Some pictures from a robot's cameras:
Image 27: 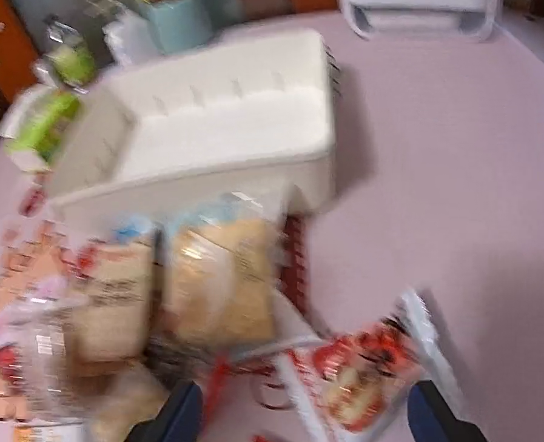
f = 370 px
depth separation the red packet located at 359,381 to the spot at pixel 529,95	20.9 cm
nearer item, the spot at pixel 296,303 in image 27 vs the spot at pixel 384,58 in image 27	the spot at pixel 296,303 in image 27
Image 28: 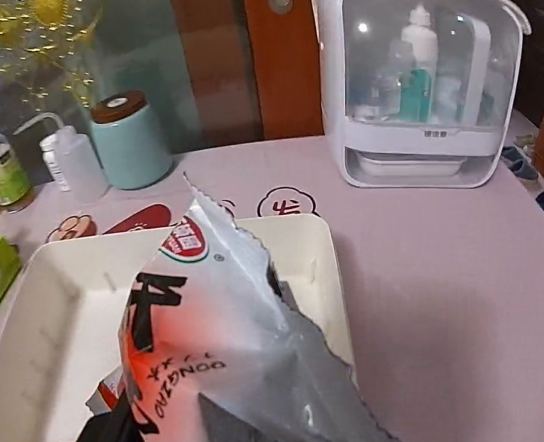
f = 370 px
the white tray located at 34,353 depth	30.6 cm
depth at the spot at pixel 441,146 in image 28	44.0 cm
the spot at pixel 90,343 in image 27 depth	27.6 cm
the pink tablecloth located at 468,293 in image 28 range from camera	37.4 cm
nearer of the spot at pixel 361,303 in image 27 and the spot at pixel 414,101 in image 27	the spot at pixel 361,303 in image 27
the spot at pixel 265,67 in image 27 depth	46.9 cm
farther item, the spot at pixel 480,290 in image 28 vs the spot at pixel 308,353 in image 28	the spot at pixel 480,290 in image 28
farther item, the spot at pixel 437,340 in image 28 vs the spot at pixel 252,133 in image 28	the spot at pixel 252,133 in image 28
